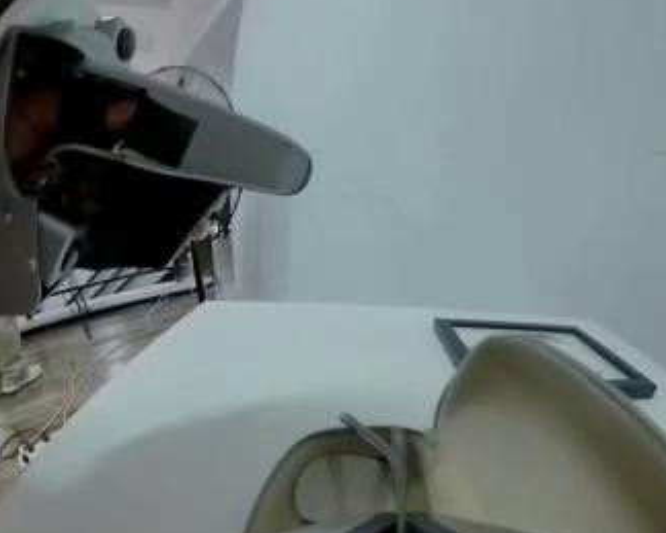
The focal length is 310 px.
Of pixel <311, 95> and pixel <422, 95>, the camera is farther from pixel <311, 95>.
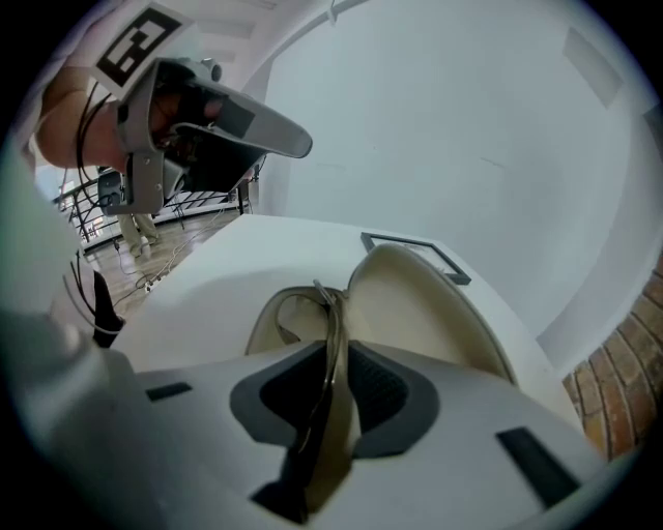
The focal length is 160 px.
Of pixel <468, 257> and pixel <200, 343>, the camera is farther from pixel <468, 257>.
